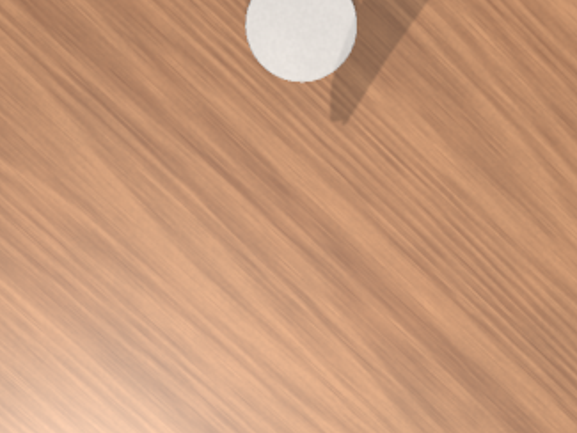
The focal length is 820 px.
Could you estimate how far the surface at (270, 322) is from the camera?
About 15.6 cm.
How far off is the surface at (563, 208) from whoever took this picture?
About 14.8 cm.
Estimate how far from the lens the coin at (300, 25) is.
About 14.3 cm.
